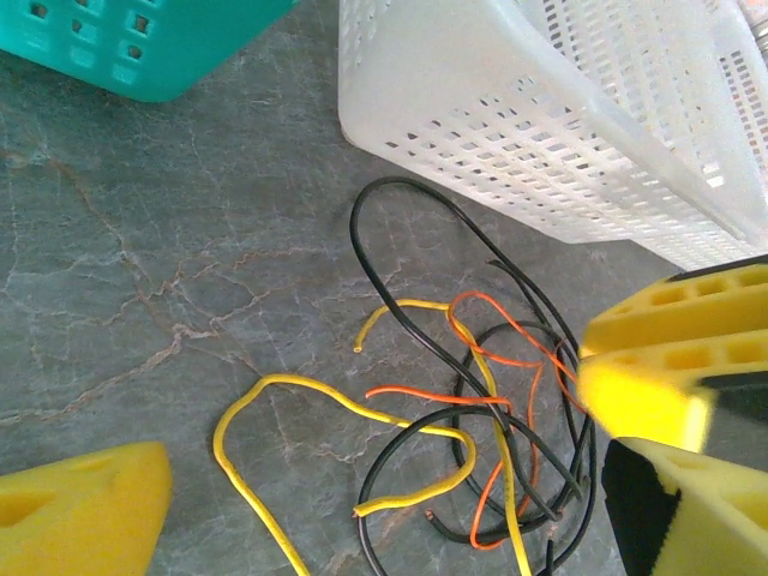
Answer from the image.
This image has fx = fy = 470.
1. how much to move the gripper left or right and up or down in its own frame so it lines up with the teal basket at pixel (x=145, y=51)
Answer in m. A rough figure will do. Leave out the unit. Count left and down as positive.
[0.06, -0.07]
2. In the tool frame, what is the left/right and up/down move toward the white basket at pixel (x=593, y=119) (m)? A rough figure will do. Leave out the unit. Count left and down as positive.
[-0.06, -0.06]
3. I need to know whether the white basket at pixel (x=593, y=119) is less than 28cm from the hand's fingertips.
Yes.
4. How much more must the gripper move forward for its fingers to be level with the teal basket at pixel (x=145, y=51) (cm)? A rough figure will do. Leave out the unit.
7
